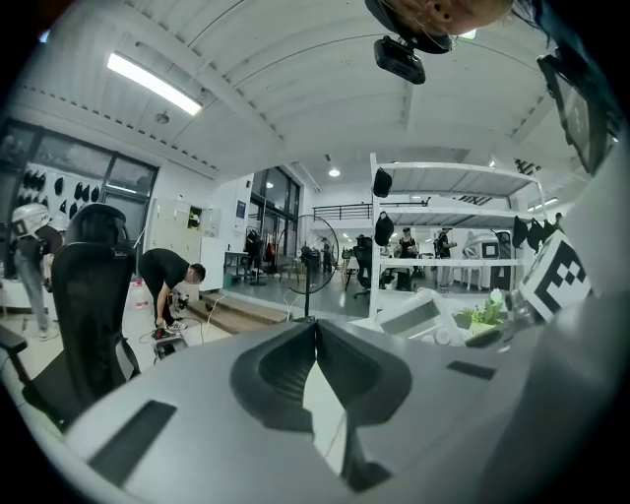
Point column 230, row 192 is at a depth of 331 cm.
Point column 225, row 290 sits 260 cm from the camera.
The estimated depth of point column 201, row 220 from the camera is 235 cm.
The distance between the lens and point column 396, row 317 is 16 cm.
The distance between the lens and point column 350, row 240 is 715 cm.
